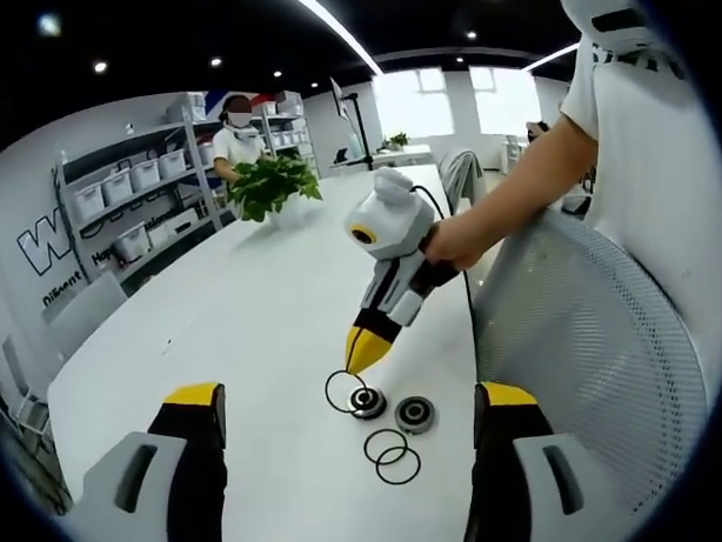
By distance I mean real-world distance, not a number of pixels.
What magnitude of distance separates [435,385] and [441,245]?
16.6 centimetres

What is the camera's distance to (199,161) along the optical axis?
2009mm

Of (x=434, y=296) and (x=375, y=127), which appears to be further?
(x=375, y=127)

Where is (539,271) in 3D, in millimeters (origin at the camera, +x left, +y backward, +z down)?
(-209, -238, -1)

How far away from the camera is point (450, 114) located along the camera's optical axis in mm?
4173

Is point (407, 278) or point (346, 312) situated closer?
point (407, 278)

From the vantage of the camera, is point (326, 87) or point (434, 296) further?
point (326, 87)

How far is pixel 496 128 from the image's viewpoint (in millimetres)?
3994

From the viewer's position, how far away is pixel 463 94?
3861 millimetres

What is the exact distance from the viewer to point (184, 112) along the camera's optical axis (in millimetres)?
1731

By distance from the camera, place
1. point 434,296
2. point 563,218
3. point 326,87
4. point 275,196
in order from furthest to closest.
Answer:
point 326,87
point 275,196
point 434,296
point 563,218

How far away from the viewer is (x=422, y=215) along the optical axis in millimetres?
233

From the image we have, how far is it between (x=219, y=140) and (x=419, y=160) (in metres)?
2.636

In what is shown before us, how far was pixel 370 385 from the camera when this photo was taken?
288 mm

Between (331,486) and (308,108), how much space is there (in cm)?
614.0

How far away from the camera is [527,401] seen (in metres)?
0.076

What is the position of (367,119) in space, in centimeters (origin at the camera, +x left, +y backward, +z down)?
(-14.4, -473.1, -332.2)

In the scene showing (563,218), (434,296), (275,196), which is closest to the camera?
(563,218)

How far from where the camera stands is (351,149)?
2.103 metres

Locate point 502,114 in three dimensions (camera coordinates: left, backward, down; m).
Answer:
(-2.926, -3.772, -3.240)

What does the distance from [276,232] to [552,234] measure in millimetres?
918

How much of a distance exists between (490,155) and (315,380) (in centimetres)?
559.6

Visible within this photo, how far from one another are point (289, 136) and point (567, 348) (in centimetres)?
434.2
